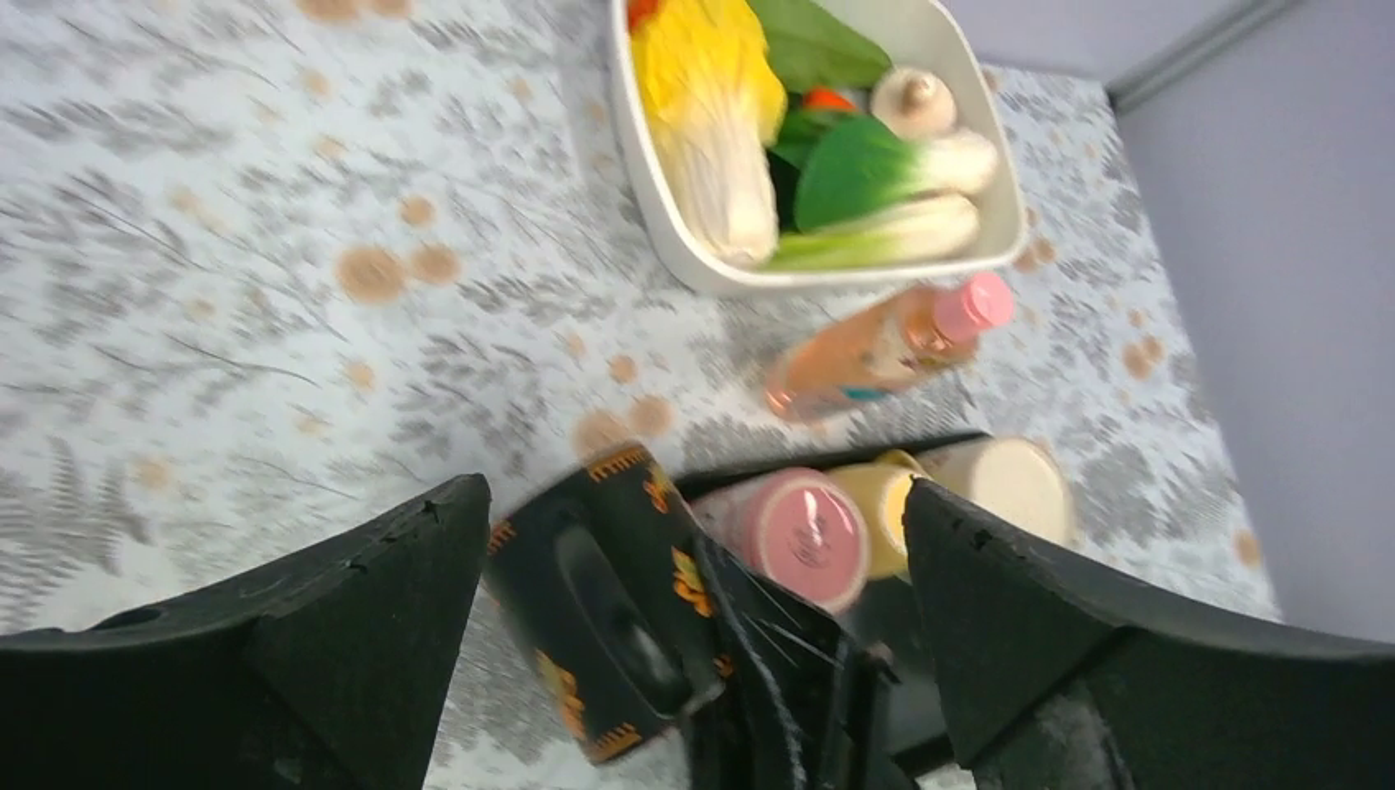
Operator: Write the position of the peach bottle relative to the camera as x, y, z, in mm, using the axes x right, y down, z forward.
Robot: (114, -34, 418)
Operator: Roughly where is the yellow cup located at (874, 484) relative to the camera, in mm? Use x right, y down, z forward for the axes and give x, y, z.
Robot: (111, 53, 454)
